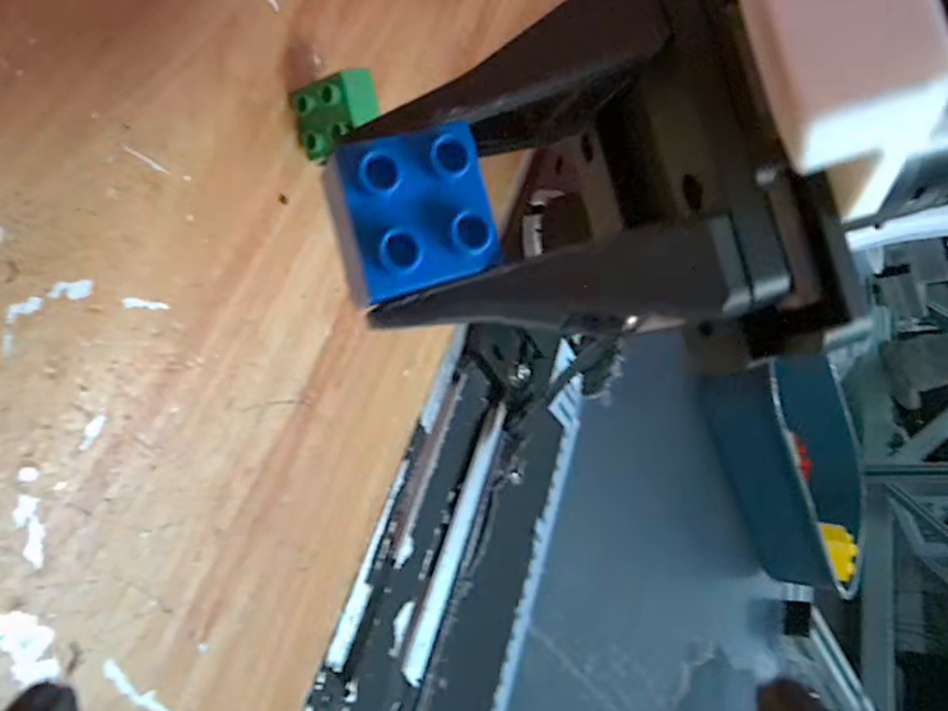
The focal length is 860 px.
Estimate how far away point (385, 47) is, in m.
0.448
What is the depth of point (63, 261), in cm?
28.9
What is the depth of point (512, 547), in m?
0.466
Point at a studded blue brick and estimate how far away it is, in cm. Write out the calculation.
Pixel: (409, 191)
Edge pixels: (395, 136), (430, 286)
Size in pixels = sqrt((430 - 395)^2 + (286 - 136)^2) = 154 px
Real size: about 3.3 cm
Depth = focal length * real size / size in pixels = 860 * 3.3 / 154 = 18.4 cm
